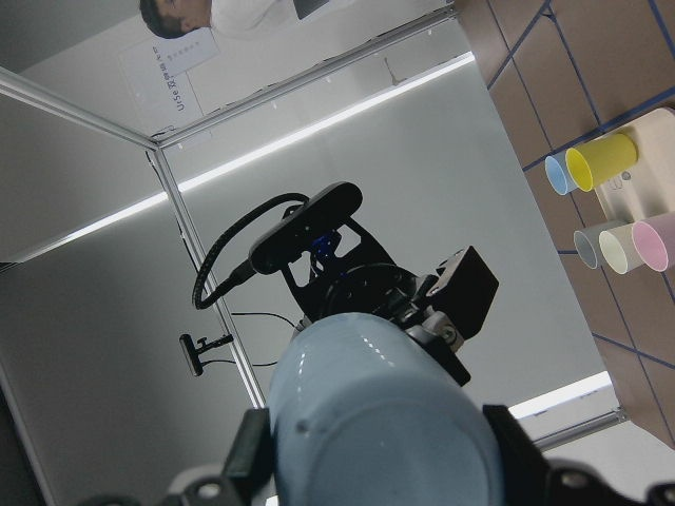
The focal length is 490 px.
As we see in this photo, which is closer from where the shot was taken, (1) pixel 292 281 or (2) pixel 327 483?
(2) pixel 327 483

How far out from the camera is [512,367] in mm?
2389

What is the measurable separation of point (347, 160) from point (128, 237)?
127.2 cm

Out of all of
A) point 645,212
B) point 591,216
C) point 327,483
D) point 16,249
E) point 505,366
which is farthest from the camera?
point 16,249

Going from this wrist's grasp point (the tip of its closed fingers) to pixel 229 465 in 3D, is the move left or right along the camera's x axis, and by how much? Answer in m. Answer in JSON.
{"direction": "left", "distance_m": 0.039}

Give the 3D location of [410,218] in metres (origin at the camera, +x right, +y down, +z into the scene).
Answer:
(0.353, -0.170, 2.434)

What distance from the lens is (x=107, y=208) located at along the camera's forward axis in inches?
106.07

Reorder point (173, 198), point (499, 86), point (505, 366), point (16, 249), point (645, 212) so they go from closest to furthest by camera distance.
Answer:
1. point (645, 212)
2. point (499, 86)
3. point (173, 198)
4. point (505, 366)
5. point (16, 249)

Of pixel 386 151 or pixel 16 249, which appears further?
pixel 16 249

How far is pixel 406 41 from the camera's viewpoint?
1.410m

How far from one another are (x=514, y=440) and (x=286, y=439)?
6.0 centimetres

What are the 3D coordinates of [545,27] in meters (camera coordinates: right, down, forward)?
(0.376, -0.411, 0.892)

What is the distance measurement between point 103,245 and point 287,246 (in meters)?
2.692

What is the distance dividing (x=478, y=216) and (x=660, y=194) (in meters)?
1.657

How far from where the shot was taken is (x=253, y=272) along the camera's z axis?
346 mm

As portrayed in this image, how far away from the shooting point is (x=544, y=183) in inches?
47.63

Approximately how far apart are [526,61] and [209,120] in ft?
2.865

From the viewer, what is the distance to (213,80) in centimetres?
273.0

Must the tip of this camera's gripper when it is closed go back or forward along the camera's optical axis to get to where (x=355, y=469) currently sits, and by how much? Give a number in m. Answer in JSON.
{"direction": "back", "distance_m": 0.037}

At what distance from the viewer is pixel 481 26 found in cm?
118.3

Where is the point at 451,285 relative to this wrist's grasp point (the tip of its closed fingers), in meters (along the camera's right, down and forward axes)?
(0.044, -0.042, 0.083)

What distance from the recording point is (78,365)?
2.738 m

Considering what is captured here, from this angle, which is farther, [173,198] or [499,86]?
[173,198]

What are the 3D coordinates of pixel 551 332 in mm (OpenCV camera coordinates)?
(1020, 385, 2369)

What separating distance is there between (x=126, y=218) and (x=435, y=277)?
8.892 ft

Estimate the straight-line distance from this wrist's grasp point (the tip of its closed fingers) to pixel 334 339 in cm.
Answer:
3.2

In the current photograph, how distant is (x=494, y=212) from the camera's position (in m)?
2.392
